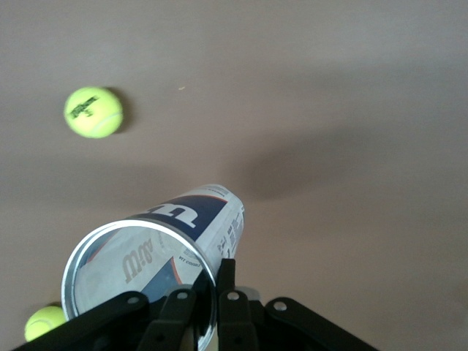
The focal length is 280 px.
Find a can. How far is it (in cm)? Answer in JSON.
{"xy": [153, 251], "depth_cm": 20.9}
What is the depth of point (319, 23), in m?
0.393
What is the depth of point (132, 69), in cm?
40.4
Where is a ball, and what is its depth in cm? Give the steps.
Pixel: (93, 115)
Edges: (93, 87), (93, 137)
Size in the image = 137 − 87 = 50 px
True size ≈ 6.7 cm
Depth = focal length × true size ÷ size in the image = 280 × 6.7 ÷ 50 = 37.5 cm
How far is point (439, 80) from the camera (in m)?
0.428
